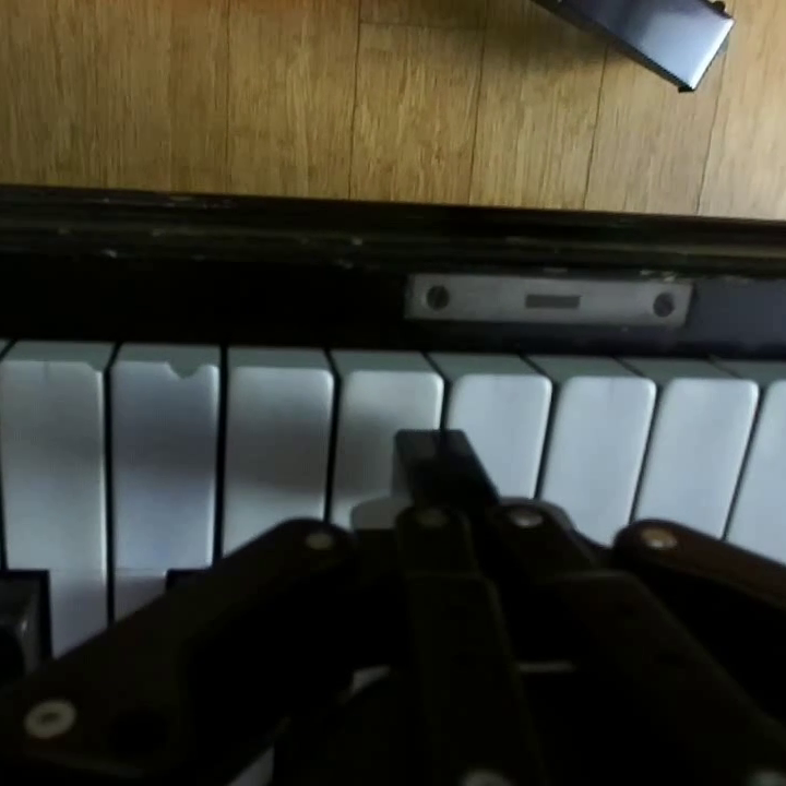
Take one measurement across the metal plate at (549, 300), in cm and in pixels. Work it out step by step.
Real span ≈ 6.8 cm
Edges: (408, 296), (689, 304)
Span in the image = √((689 − 408)² + (304 − 296)²) = 281 px
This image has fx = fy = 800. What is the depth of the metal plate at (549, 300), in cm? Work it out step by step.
Depth = focal length × real span ÷ span in the image = 800 × 6.8 ÷ 281 = 19.4 cm
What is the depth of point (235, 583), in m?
0.109
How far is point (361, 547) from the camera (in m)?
0.129
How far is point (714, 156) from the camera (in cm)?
92.1
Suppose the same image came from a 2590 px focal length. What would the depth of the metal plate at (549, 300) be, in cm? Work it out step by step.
Depth = focal length × real span ÷ span in the image = 2590 × 6.8 ÷ 281 = 62.7 cm
